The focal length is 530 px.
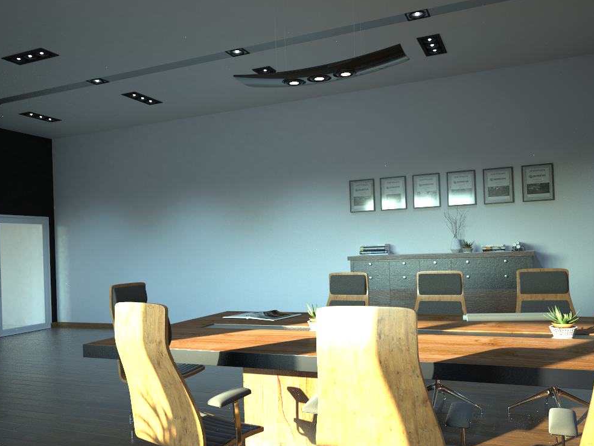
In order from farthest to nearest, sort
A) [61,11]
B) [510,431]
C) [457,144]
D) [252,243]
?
[252,243]
[457,144]
[61,11]
[510,431]

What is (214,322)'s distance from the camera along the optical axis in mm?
4205

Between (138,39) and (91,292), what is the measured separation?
578 centimetres

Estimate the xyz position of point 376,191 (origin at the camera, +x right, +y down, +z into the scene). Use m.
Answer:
(1.18, -0.47, 8.00)

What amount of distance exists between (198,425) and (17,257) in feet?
28.6

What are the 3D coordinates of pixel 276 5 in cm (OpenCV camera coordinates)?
(-20, -210, 526)

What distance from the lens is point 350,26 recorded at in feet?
19.1

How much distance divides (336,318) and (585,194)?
604cm

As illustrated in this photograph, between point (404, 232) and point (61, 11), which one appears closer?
point (61, 11)

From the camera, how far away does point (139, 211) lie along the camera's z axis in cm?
974

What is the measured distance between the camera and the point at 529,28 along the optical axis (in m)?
6.06

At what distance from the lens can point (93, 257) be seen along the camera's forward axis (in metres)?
10.1

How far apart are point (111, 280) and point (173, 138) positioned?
9.51 feet

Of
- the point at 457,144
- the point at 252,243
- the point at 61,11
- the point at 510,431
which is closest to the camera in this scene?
the point at 510,431

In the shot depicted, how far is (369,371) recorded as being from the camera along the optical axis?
2031 millimetres

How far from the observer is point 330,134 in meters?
8.32

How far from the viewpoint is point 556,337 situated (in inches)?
120

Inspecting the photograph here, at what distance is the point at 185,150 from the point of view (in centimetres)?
937

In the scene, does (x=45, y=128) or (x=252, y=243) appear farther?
(x=45, y=128)

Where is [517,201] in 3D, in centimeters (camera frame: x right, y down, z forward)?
(296, -29, 723)

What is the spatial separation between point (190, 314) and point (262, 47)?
16.0 ft

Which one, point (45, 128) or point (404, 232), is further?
point (45, 128)

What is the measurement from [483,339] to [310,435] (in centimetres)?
126
